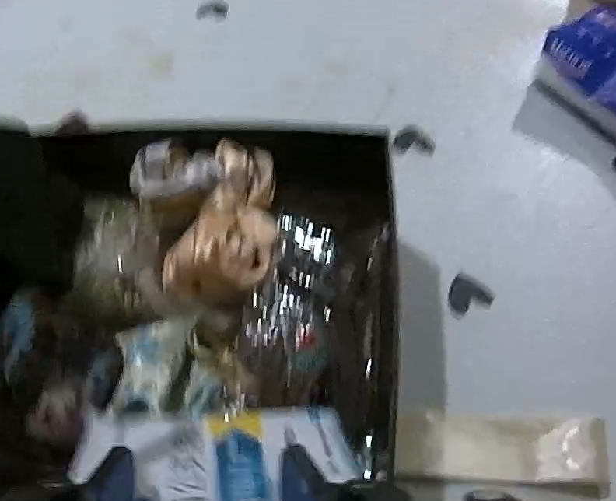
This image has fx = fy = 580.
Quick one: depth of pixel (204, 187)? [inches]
10.2 inches.

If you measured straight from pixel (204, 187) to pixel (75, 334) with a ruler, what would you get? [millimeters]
87 millimeters.

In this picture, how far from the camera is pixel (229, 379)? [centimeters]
22.5 centimeters.

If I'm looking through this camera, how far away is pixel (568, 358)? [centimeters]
27.6 centimeters.

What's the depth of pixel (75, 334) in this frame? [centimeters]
22.6 centimeters.

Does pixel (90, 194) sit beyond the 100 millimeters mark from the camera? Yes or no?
Yes.

